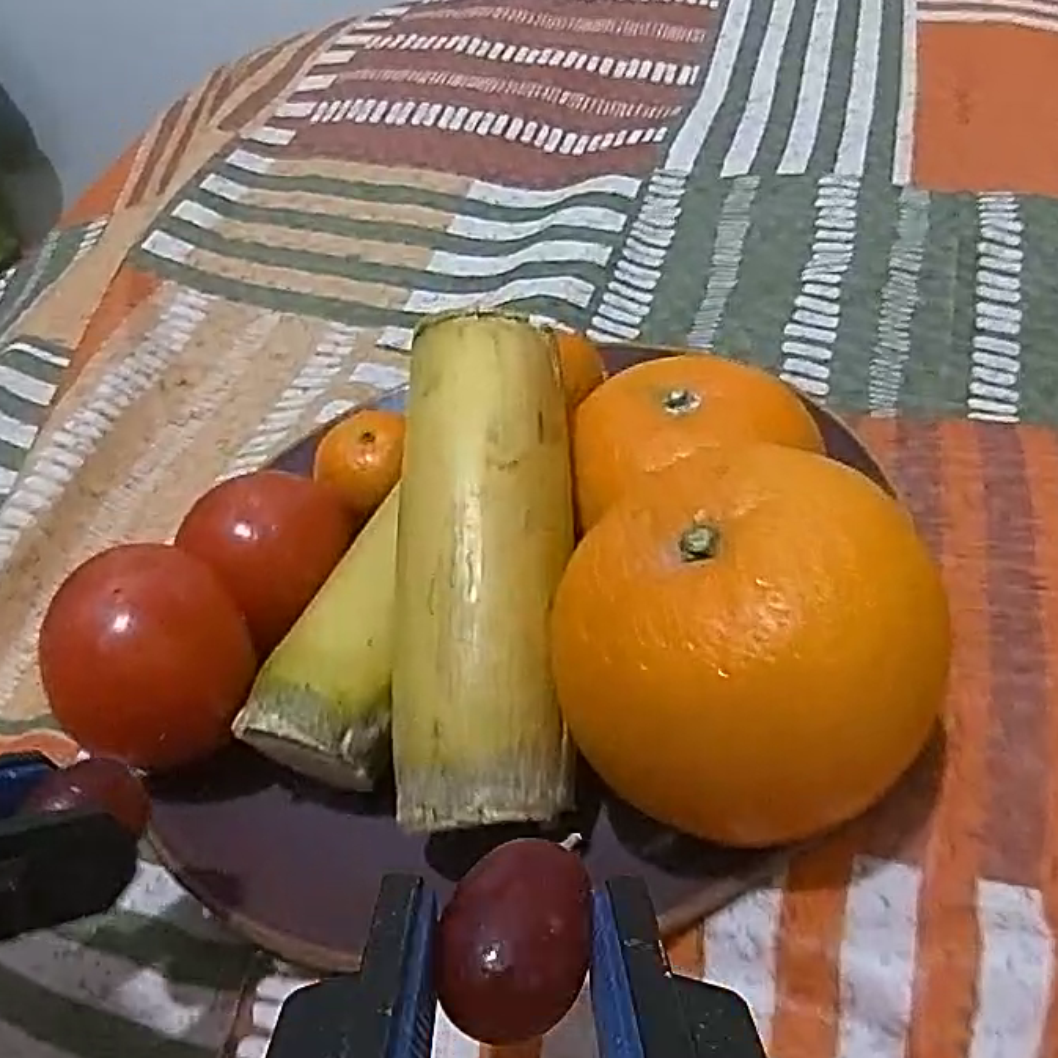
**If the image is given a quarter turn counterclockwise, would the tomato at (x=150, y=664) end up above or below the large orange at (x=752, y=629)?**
below

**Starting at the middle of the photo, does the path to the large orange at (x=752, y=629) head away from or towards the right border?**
towards

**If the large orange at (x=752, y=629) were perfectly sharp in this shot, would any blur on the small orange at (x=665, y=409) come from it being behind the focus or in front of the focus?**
behind the focus

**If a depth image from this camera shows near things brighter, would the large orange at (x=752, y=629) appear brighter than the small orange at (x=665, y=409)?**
yes

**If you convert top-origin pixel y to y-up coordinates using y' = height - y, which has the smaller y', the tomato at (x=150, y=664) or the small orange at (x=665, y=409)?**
the tomato

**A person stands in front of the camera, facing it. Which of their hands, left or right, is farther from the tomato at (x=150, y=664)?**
left

